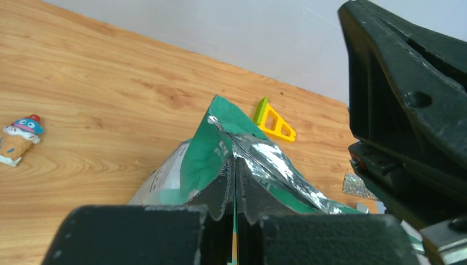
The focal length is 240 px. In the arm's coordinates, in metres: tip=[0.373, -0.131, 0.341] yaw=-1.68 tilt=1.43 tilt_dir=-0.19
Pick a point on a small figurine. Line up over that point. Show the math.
Small figurine: pixel (21, 132)
Going straight down, the gripper lands at: (139, 228)
Error right in the image ≈ -0.192 m
Error up in the image ≈ 0.110 m
Image right, in the arm's axes = (cos(yaw), sin(yaw)) = (cos(-1.68), sin(-1.68)) = (-0.109, -0.994)
Image up, in the arm's axes = (-sin(yaw), cos(yaw)) = (0.994, -0.109)
Move = error right · image right + error up · image up = -0.192 · (-0.109, -0.994) + 0.110 · (0.994, -0.109) = (0.130, 0.179) m
Target = tip + move = (0.373, -0.131) + (0.130, 0.179) = (0.503, 0.048) m
Distance to move = √(0.130² + 0.179²) = 0.221 m
Lined up to begin with (within 0.02 m)? 0.221 ≥ 0.02, so no
